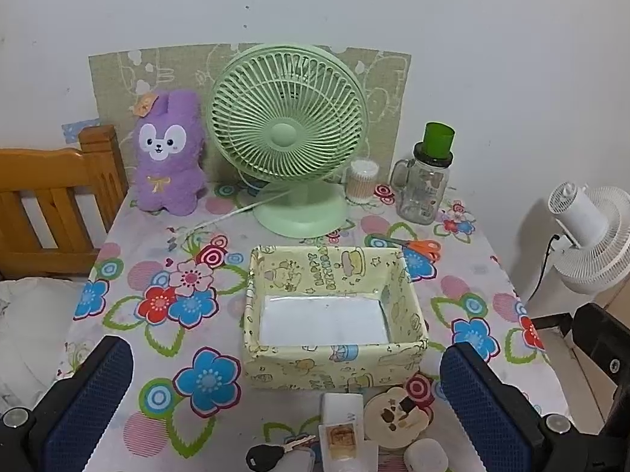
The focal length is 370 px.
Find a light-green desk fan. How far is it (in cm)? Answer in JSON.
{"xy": [287, 109], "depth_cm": 44.2}
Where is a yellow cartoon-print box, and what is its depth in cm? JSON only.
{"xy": [328, 318], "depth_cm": 49.9}
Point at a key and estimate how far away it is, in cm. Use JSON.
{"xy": [261, 458], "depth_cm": 32.4}
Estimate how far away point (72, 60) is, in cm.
56.5
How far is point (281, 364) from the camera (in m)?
0.369
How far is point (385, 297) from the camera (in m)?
0.497
